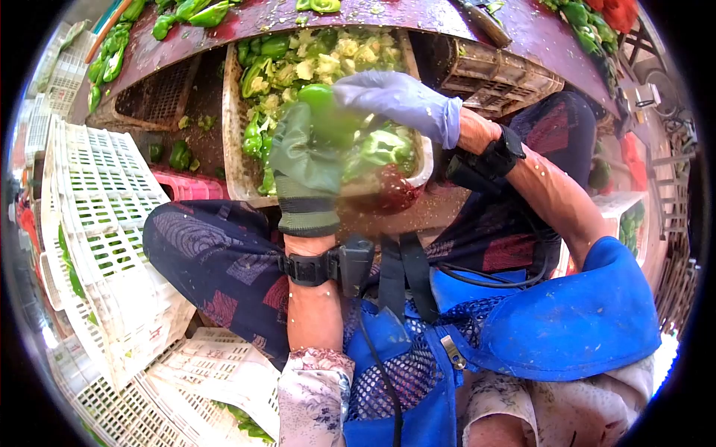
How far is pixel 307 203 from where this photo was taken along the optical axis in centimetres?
22.1

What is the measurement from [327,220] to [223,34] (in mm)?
392

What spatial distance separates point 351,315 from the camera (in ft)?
0.918

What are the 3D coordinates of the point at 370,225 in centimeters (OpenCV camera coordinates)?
(4.0, 4.6, 64.1)

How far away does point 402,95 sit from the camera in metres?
0.198

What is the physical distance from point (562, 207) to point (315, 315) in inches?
11.87

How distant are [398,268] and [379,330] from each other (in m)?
0.086

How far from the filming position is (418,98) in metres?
0.193

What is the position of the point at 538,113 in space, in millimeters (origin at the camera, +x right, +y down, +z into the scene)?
(296, -155, 259)

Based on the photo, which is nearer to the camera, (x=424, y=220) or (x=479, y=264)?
(x=479, y=264)

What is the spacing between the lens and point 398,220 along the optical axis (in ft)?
2.108

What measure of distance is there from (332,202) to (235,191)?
0.230 m

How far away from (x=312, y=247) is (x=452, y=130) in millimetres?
180

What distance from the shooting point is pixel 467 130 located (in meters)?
0.194

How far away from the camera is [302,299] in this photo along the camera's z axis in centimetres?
23.4

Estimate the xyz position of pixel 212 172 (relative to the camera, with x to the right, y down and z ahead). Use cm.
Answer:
(-48.5, -12.6, 66.1)

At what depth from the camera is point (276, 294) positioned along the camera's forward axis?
0.870 ft

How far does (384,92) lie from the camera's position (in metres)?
0.202

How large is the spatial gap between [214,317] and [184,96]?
2.750ft
